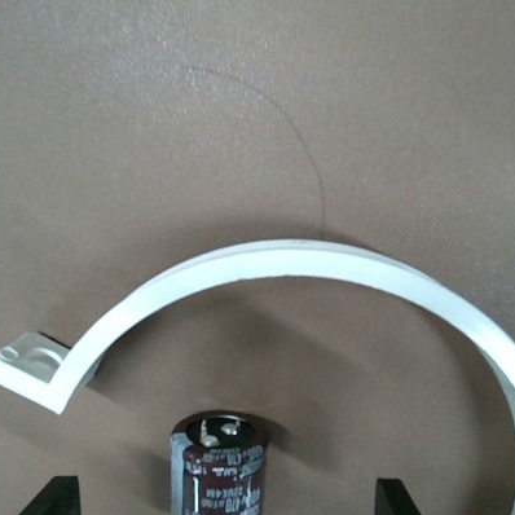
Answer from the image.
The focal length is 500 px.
Q: Find the gripper-frame vertical offset from the pointing axis to the dark brown electrolytic capacitor at (220, 500). In m, please. Round it.
A: Up by 0.01 m.
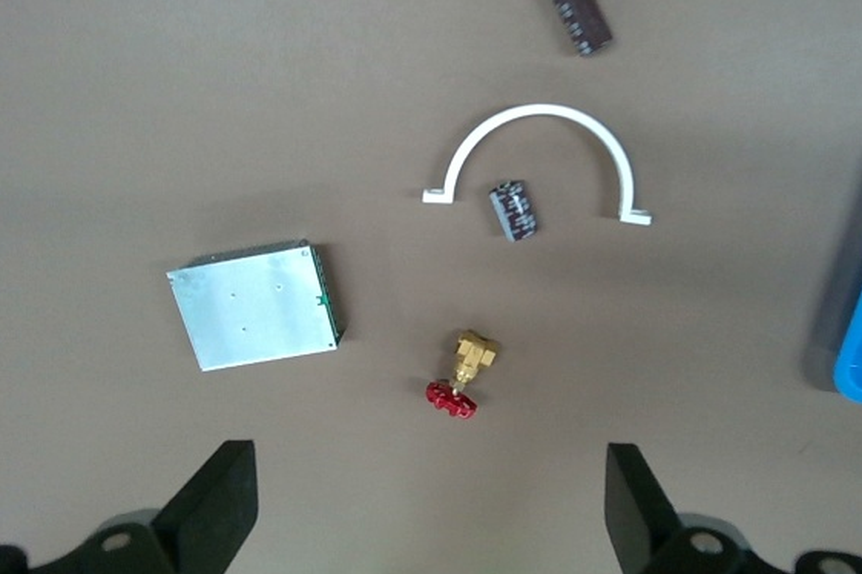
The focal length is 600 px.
Q: Find the gripper-frame vertical offset from the pointing axis to the dark cylindrical electrolytic capacitor at (580, 13). In m, please. Round it.
A: Up by 0.22 m.
